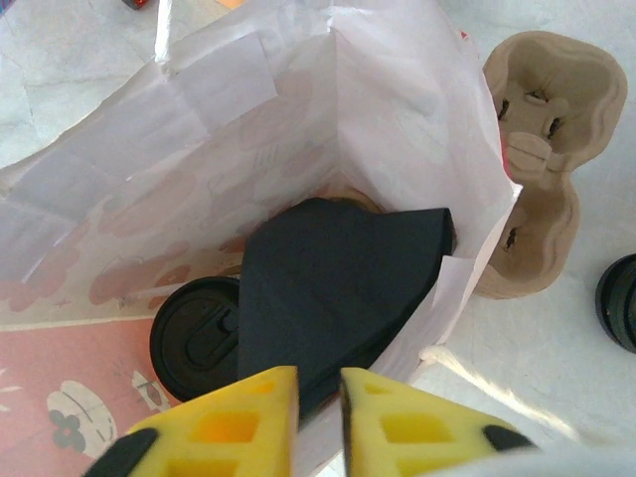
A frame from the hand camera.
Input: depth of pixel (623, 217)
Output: Around 366 millimeters.
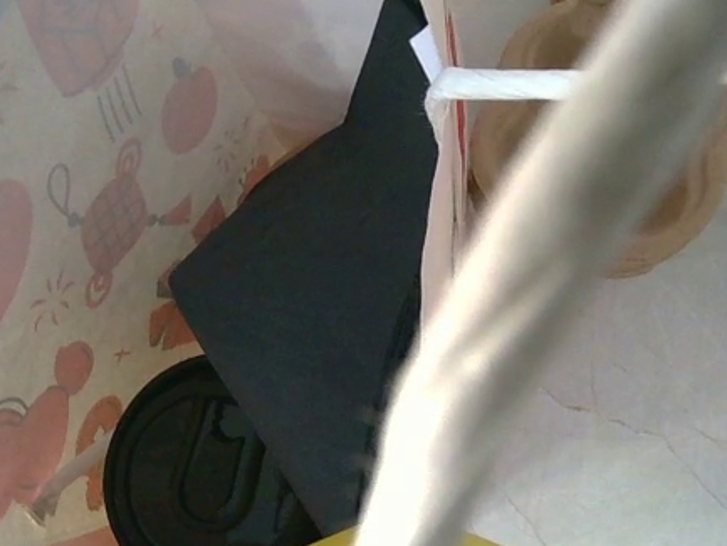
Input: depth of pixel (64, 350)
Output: Around 231 millimeters.
